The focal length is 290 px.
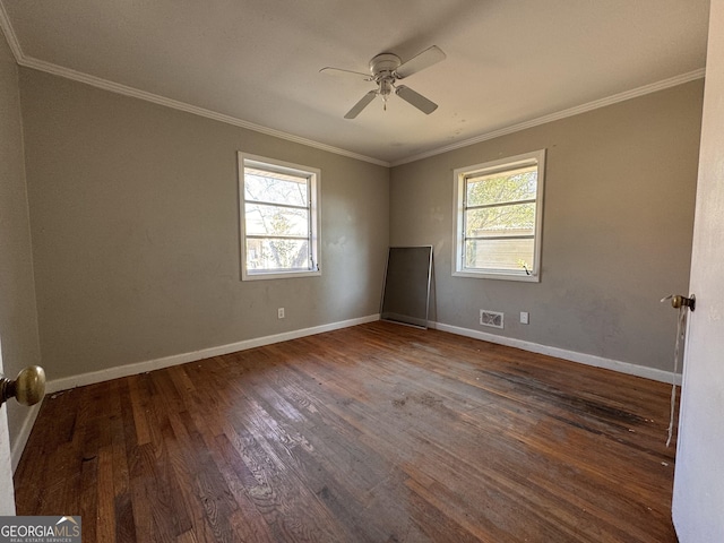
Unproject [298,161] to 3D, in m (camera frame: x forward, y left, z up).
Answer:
(3.71, 0.81, 1.40)

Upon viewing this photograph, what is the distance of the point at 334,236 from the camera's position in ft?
13.6

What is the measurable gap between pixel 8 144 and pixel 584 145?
4.53m

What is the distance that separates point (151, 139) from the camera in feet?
8.80

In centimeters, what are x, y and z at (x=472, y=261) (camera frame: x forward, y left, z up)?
(390, -147, 13)

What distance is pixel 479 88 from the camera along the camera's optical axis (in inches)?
100.0

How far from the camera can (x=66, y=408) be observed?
210 cm

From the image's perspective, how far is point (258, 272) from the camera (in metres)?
3.50

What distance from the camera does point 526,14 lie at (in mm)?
1736

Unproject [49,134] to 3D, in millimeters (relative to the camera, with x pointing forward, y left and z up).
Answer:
(2248, 2398, 1054)

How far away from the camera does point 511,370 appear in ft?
9.12

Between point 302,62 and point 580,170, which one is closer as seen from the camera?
point 302,62

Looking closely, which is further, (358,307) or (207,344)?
(358,307)

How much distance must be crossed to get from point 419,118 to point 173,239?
277cm

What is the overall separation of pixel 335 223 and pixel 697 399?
12.0 ft

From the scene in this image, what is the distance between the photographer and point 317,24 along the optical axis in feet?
5.98

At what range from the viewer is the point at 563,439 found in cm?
177

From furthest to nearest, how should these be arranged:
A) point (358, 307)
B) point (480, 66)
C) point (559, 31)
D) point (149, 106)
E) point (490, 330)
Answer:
1. point (358, 307)
2. point (490, 330)
3. point (149, 106)
4. point (480, 66)
5. point (559, 31)

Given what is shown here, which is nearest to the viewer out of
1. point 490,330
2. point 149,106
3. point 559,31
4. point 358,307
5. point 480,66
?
point 559,31

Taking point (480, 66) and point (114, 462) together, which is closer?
point (114, 462)

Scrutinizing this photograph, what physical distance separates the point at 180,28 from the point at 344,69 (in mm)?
1098

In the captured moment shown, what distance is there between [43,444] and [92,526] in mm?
904

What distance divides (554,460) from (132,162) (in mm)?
3806
